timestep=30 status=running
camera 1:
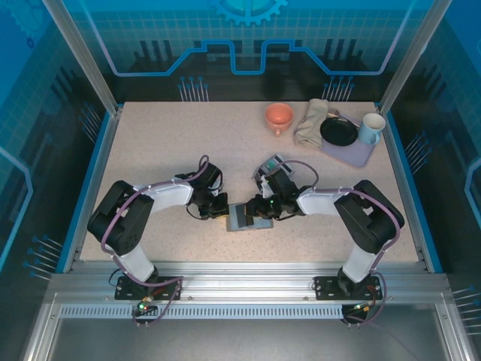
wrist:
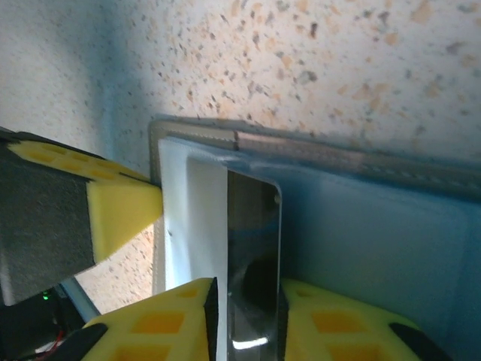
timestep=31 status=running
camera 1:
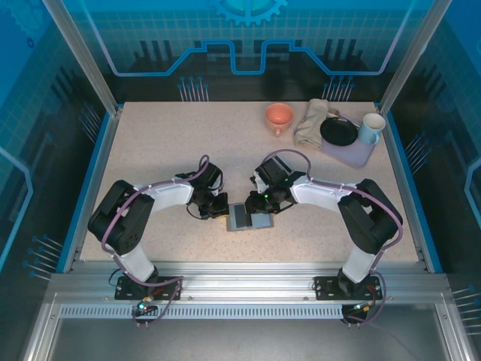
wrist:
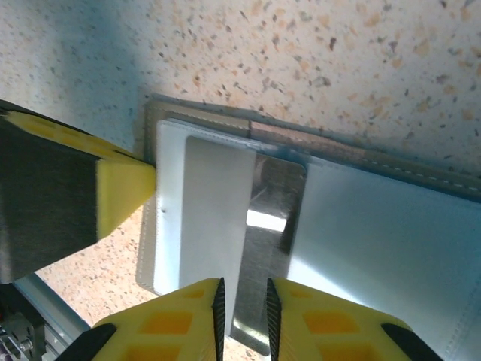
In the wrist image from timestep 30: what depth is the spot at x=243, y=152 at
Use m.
0.104 metres.
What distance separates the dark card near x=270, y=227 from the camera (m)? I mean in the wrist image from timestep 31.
0.121 metres.
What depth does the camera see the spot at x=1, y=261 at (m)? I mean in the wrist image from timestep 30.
0.105 metres.
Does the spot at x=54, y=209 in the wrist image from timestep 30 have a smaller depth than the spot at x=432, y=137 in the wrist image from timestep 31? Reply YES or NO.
NO.
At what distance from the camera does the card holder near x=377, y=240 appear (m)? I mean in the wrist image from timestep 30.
0.069 metres.
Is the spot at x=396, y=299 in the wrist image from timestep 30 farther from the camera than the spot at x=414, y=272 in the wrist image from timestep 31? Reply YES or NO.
NO.
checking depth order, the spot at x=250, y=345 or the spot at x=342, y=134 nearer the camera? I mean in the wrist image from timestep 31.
The spot at x=342, y=134.
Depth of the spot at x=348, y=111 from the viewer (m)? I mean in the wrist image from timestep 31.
0.096 metres.
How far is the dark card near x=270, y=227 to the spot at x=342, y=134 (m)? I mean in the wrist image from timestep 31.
0.046 metres.
